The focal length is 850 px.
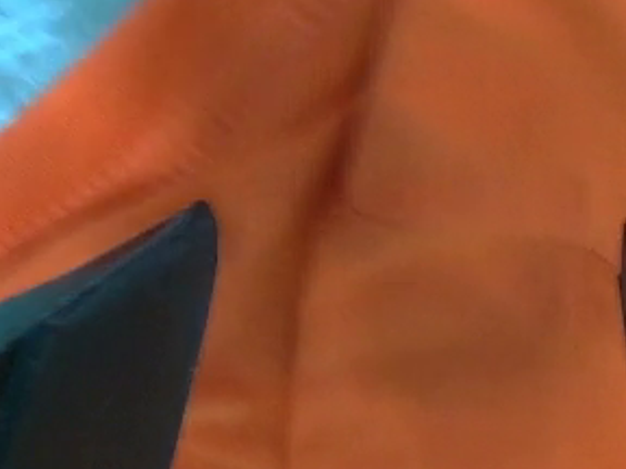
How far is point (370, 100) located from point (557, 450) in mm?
106

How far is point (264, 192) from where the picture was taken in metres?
0.170

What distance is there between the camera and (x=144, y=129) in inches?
6.51

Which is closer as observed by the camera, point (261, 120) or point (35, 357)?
point (35, 357)

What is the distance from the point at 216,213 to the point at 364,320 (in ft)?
0.130

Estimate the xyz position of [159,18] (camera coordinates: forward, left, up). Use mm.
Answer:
(157, 28, 39)

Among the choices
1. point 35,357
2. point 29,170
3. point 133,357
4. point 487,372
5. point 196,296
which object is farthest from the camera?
point 487,372

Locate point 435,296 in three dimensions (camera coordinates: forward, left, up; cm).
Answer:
(18.4, -2.7, -1.3)

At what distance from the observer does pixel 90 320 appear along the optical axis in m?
0.106

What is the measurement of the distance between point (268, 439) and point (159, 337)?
75 mm

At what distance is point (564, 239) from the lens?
6.88 inches

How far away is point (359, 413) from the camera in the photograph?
0.198 m

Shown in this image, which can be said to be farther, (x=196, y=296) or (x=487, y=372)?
(x=487, y=372)

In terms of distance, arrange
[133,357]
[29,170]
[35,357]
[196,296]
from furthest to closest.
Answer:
1. [29,170]
2. [196,296]
3. [133,357]
4. [35,357]

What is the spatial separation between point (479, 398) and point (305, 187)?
7.1 cm

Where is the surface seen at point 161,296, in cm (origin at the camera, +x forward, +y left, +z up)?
(12.9, 2.1, -0.9)

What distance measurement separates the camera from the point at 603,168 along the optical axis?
166mm

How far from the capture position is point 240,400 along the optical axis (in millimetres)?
192

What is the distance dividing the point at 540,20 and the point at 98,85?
8.3 cm

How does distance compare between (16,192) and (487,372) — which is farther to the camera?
(487,372)

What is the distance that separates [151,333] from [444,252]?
0.071m

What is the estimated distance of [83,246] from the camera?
171mm

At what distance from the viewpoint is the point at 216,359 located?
0.187m
